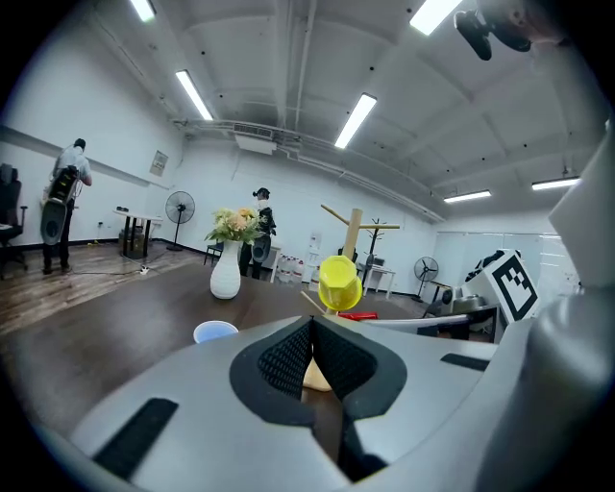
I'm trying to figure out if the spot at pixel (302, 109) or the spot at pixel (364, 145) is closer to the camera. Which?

The spot at pixel (302, 109) is closer.

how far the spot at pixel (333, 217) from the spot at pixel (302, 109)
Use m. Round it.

Approximately 2.5 m.

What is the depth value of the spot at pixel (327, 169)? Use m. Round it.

Looks like 3.1 m.

